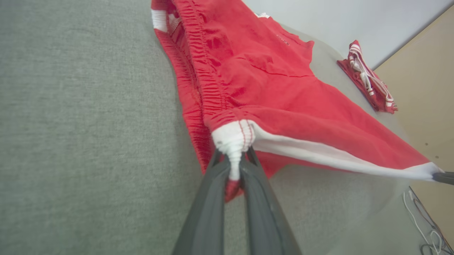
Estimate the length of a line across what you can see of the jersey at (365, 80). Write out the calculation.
True span: about 16.6 cm
Endpoints: (348, 53), (385, 112)
Span in pixels = sqrt((385 - 348)^2 + (112 - 53)^2) = 70 px
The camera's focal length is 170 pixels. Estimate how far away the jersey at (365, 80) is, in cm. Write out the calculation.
Depth = focal length * true span / span in pixels = 170 * 16.6 / 70 = 40.3 cm
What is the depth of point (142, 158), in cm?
11.8
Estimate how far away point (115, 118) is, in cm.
12.1
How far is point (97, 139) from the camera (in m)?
0.110
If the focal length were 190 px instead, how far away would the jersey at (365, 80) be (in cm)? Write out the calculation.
Depth = focal length * true span / span in pixels = 190 * 16.6 / 70 = 45.1 cm
